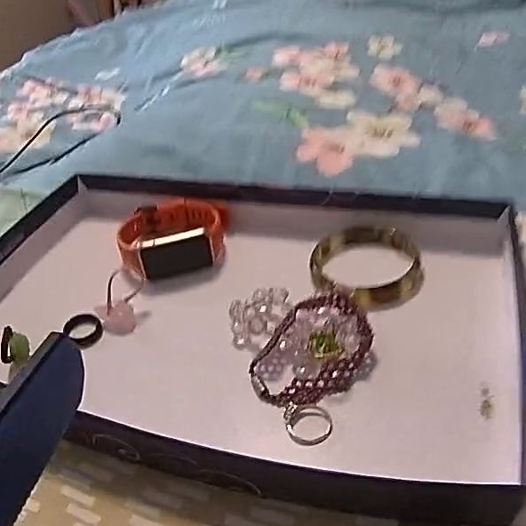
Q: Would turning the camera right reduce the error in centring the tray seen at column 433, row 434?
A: yes
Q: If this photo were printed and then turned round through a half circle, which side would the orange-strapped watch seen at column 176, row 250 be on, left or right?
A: right
